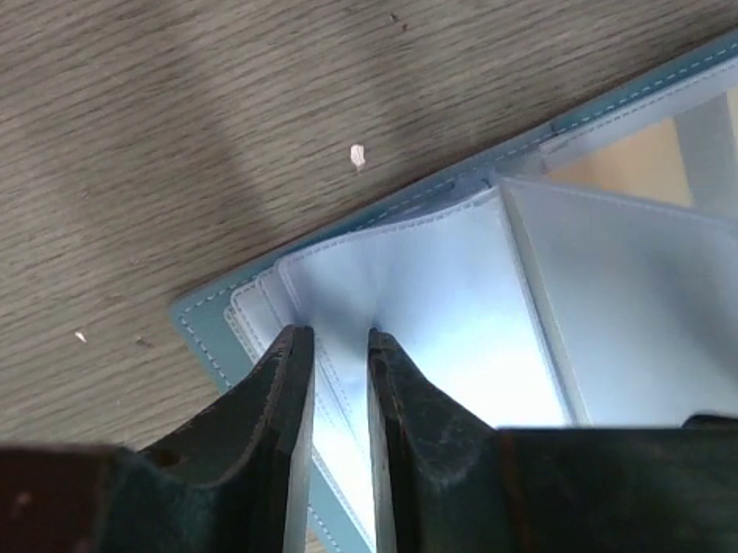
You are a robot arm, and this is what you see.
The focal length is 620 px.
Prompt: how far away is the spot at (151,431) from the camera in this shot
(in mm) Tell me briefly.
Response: The spot at (151,431) has a depth from the camera of 162 millimetres.

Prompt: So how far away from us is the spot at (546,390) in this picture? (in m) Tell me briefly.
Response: The spot at (546,390) appears at a camera distance of 0.165 metres.

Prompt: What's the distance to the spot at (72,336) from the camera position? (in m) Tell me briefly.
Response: The spot at (72,336) lies at roughly 0.147 metres from the camera.

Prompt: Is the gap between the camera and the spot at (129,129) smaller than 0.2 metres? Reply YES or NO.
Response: YES

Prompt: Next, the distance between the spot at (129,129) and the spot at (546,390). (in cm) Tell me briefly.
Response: The spot at (546,390) lies at a distance from the spot at (129,129) of about 12.1 centimetres.

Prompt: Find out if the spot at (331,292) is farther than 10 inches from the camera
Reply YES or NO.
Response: NO

